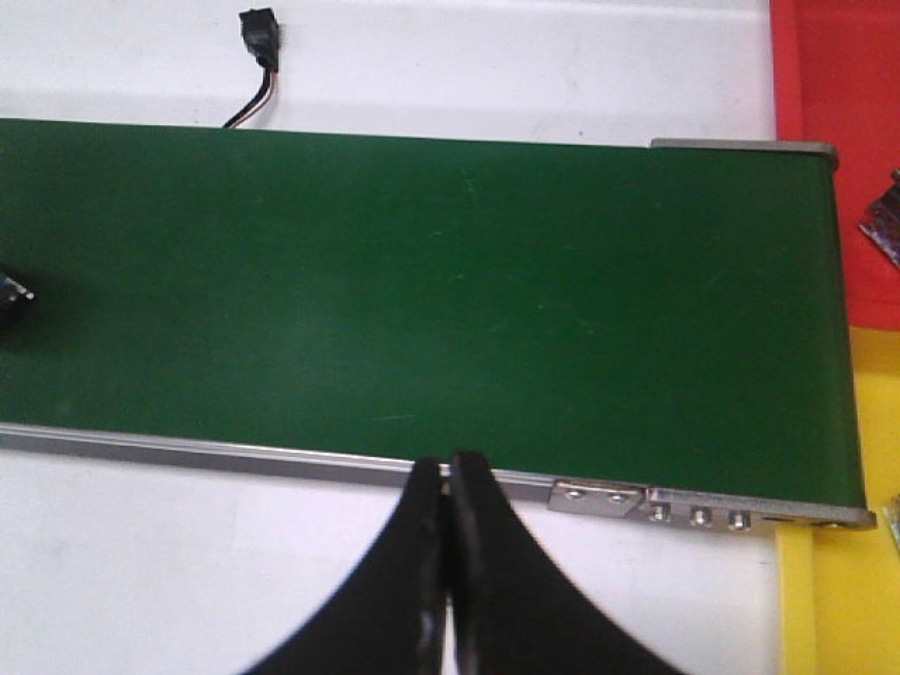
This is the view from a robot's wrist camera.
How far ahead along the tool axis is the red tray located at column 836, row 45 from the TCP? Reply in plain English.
34.0cm or so.
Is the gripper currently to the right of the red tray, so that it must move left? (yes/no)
no
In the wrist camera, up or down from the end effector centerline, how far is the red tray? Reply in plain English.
It's 7.8cm up.
